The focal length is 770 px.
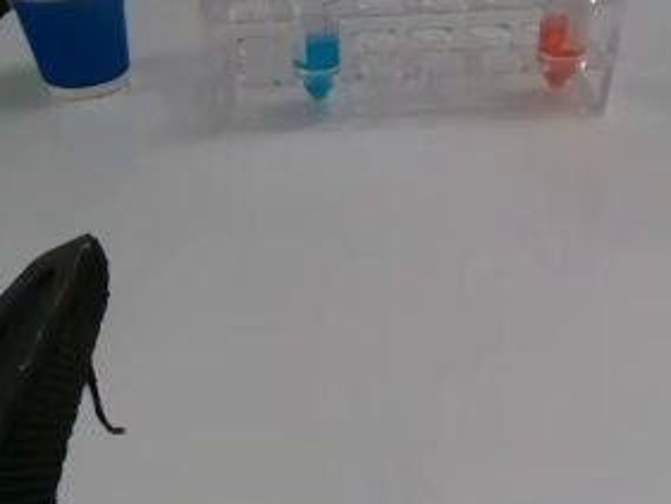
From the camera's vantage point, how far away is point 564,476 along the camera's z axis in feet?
0.87

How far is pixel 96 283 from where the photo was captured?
0.11 m

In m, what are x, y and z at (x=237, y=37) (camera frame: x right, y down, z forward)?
(-0.056, -0.121, 0.444)

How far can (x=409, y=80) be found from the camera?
46.7cm

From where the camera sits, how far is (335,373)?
12.11 inches

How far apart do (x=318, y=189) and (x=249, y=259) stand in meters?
0.07

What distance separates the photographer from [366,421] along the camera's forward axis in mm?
287

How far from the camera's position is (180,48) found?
0.57 metres

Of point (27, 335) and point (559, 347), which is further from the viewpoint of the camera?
point (559, 347)

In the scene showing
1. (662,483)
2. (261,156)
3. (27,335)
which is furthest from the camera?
(261,156)

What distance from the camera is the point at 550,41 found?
1.500 ft

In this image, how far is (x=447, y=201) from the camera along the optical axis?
403mm

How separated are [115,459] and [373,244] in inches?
6.32

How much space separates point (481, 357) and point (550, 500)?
2.76 inches

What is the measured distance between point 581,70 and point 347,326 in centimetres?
24.5

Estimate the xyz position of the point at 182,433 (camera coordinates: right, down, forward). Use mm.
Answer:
(-57, 68, 286)

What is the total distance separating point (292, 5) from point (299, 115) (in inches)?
2.56

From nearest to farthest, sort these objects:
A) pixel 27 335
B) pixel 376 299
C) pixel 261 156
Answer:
pixel 27 335 → pixel 376 299 → pixel 261 156

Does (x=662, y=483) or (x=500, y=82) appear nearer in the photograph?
(x=662, y=483)

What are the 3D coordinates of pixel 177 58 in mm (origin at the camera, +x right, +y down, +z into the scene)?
(-113, -138, 558)

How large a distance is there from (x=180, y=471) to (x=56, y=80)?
0.33 metres

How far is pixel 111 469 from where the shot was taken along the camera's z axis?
273mm
